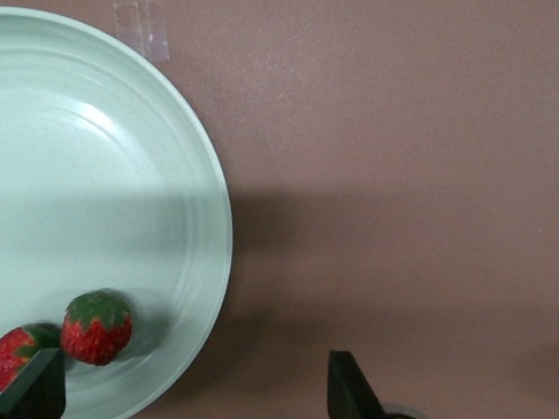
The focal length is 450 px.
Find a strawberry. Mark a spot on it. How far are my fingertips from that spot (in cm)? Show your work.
Where the fingertips would meet: pixel (197, 360), depth ~ 16.4 cm
Strawberry: pixel (98, 321), depth ~ 20.1 cm
Ahead = object depth - fingertip depth = 20.1 - 16.4 = 3.7 cm
Right of the fingertips ~ -4.7 cm
Down from the fingertips ~ -0.3 cm
Total distance = sqrt(ahead**2 + right**2 + down**2) = sqrt(3.7**2 + (-4.7)**2 + (-0.3)**2) = 6.0 cm
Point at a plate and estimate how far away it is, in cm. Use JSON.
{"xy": [36, 169], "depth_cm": 21.5}
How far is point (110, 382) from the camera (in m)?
0.22
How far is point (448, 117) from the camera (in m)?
0.22
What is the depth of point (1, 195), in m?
0.22
